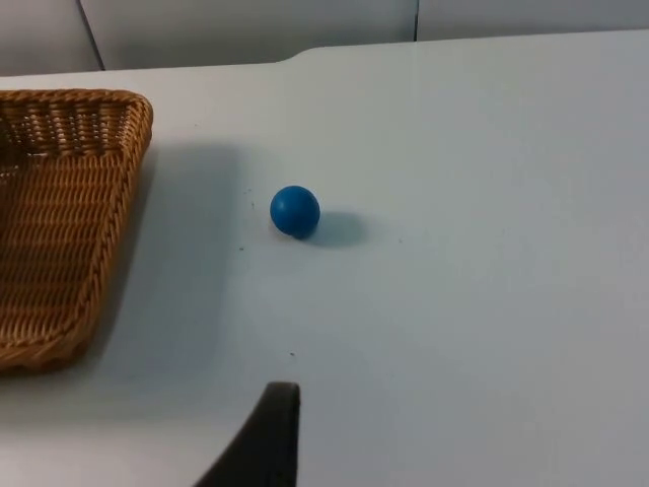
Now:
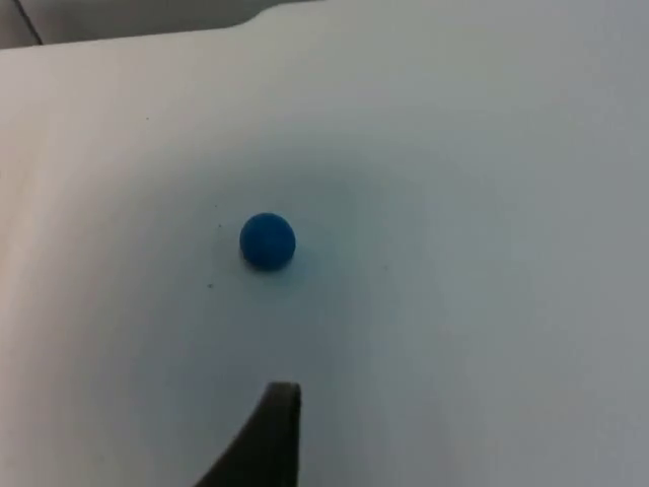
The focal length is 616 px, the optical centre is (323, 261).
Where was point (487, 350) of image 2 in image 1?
[496, 306]
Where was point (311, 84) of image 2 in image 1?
[342, 104]
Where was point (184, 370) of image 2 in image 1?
[213, 313]
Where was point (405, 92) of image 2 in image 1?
[425, 111]
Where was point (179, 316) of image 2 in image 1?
[212, 270]
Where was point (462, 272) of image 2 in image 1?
[474, 245]
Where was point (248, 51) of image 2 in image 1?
[289, 79]
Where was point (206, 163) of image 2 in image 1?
[245, 158]
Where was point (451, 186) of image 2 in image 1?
[465, 180]
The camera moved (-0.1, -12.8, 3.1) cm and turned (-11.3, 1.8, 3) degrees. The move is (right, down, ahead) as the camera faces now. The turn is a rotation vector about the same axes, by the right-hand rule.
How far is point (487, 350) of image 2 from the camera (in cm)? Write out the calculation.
In image 1: (496, 306)
Lens distortion: small
With the camera's turn undone = (496, 306) rotated by (11.3, -1.8, -3) degrees = (475, 176)
Shift in y = 176 - 350 = -174 px
Pixels from centre = 176 - 261 = -85 px
Depth = (focal length · move down - pixels from centre · move ahead) / shift = (616 · (-12.8) - (-85) · 3.1) / (-174) = (-7884.8 - (-263.5)) / (-174) = -7621.3 / (-174) = 43.8 cm
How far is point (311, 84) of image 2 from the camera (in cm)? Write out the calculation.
In image 1: (342, 104)
Lens distortion: small
With the camera's turn undone = (342, 104) rotated by (11.3, -1.8, -3) degrees = (311, -34)
Shift in y = -34 - 84 = -118 px
Pixels from centre = -34 - 261 = -295 px
Depth = (focal length · move down - pixels from centre · move ahead) / shift = (616 · (-12.8) - (-295) · 3.1) / (-118) = (-7884.8 - (-914.5)) / (-118) = -6970.3 / (-118) = 59.1 cm
